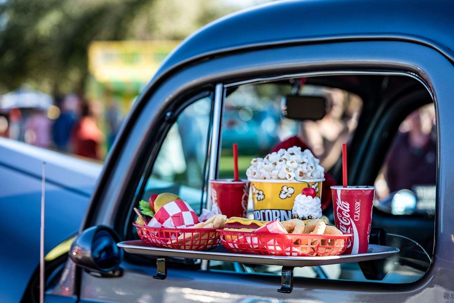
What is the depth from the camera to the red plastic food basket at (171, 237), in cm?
252.4
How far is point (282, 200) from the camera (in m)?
2.600
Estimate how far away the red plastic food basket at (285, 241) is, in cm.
241.9
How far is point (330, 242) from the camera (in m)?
2.425
